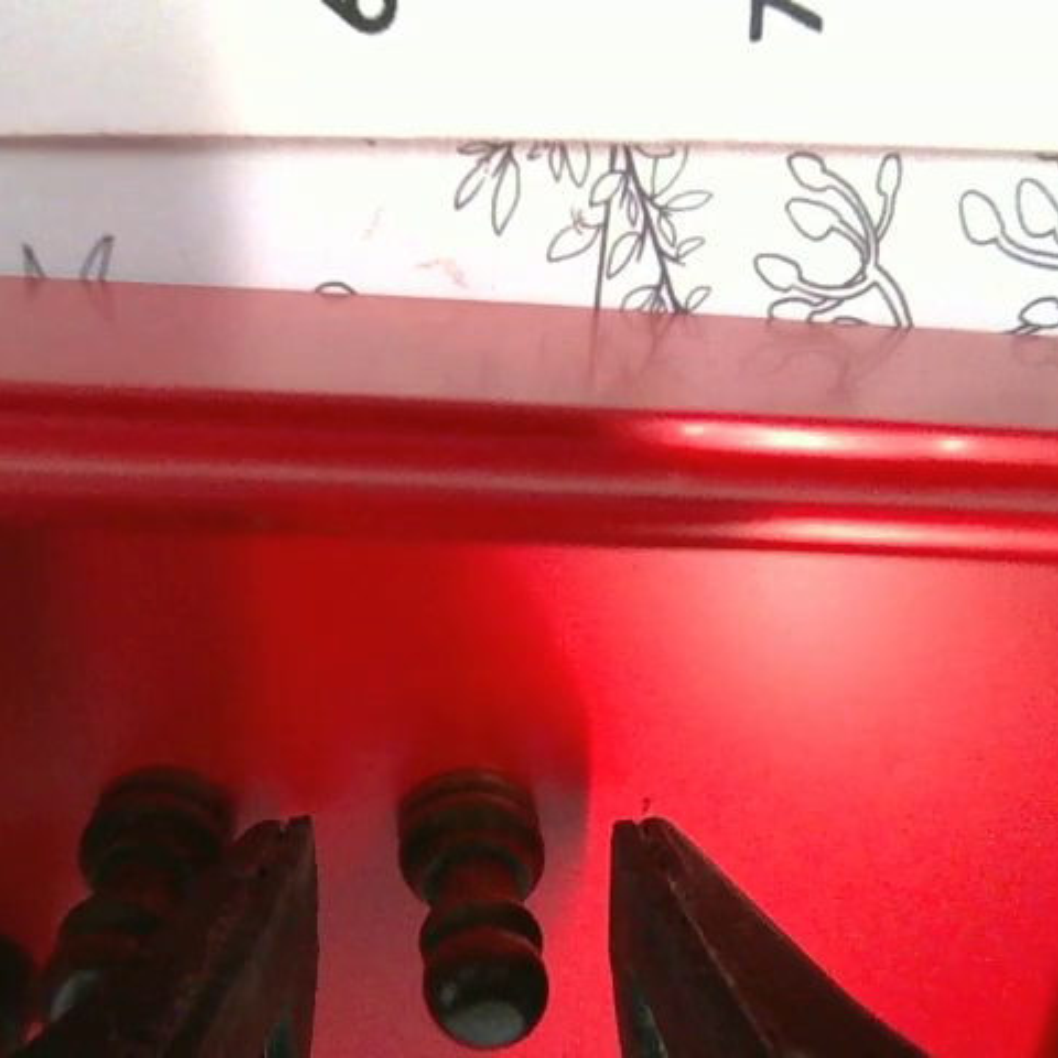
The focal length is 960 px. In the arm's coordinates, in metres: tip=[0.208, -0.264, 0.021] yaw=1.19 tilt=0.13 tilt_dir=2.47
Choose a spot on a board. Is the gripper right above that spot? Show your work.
Board: pixel (973, 76)
Going straight down, the gripper lands at: (460, 871)
Offset right in the picture: about 0.048 m
Offset up in the picture: about 0.073 m
Picture right, in the arm's axes = (cos(yaw), sin(yaw)) = (cos(1.19), sin(1.19)) = (0.372, 0.928)
Picture up, in the arm's axes = (-sin(yaw), cos(yaw)) = (-0.928, 0.372)
Move = offset right * picture right + offset up * picture up = 0.048 * (0.372, 0.928) + 0.073 * (-0.928, 0.372) = (-0.050, 0.072) m
Goal = tip + move = (0.208, -0.264) + (-0.050, 0.072) = (0.158, -0.192) m
Distance to move = sqrt((-0.050)^2 + 0.072^2) = 0.088 m
Lined up (within 0.02 m)? 0.088 >= 0.02, so no
